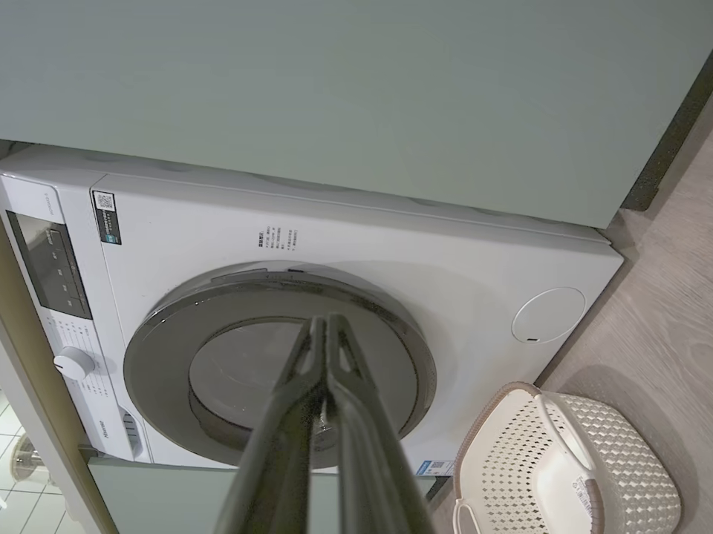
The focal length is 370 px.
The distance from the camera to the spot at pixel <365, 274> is 472 mm.
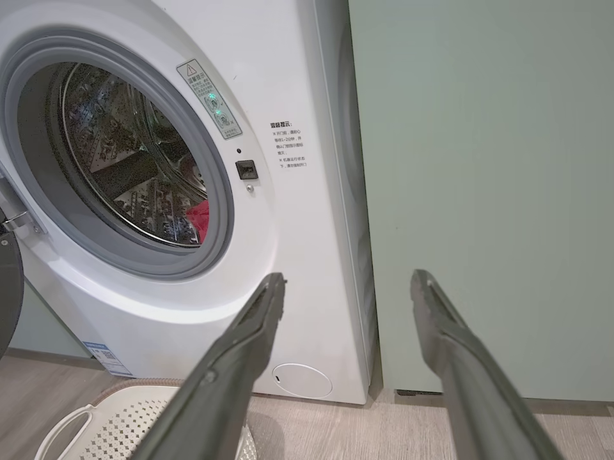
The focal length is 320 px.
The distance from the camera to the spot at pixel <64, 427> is 504 mm.
